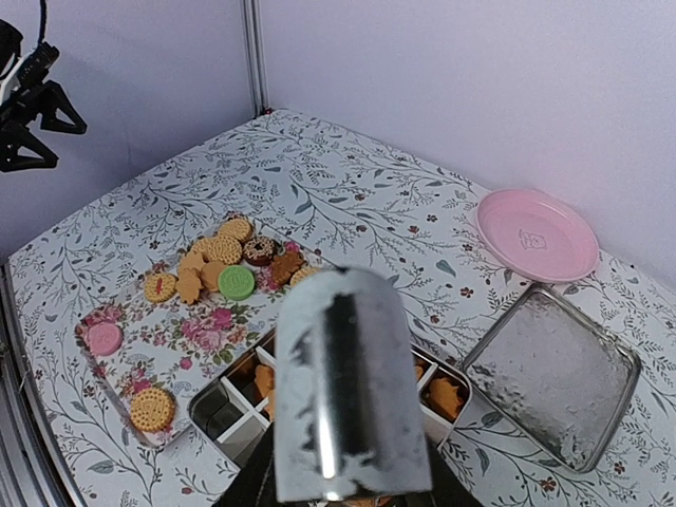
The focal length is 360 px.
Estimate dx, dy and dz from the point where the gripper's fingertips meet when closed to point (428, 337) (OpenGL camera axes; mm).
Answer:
(95, -41, -281)

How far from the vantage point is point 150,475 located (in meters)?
0.259

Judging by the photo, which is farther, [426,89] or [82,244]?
[426,89]

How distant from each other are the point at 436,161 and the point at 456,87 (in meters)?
0.150

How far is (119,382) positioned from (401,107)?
617mm

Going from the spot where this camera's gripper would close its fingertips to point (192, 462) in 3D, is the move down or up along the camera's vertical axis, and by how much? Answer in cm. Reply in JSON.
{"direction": "down", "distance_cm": 14.2}

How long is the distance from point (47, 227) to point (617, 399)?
38.30 inches

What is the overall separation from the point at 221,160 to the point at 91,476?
1.878 ft

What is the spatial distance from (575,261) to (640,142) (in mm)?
202

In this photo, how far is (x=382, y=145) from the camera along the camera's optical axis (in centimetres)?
68.2

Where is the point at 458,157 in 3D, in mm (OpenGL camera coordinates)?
(212, 166, -602)

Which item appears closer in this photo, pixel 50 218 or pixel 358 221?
pixel 358 221

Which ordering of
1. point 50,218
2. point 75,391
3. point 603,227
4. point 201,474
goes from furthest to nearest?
point 50,218
point 603,227
point 75,391
point 201,474

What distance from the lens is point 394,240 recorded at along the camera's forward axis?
1.596ft

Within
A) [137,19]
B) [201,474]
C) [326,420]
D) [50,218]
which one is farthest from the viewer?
[50,218]

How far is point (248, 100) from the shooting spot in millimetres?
838

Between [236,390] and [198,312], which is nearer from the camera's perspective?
[236,390]

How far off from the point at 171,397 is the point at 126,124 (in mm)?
578

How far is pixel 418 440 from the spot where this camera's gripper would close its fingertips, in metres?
0.030

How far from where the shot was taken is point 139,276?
41.9 centimetres

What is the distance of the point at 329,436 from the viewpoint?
6.5 cm

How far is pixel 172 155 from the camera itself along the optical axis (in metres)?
0.749

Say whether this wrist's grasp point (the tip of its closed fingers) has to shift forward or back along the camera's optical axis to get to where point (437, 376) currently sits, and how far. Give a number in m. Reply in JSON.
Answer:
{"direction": "forward", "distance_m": 0.207}

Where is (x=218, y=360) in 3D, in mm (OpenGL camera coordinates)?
(-127, -115, -351)

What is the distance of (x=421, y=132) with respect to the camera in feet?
2.053

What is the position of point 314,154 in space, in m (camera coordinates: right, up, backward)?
(-0.047, 0.180, -0.657)

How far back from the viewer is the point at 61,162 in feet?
1.784
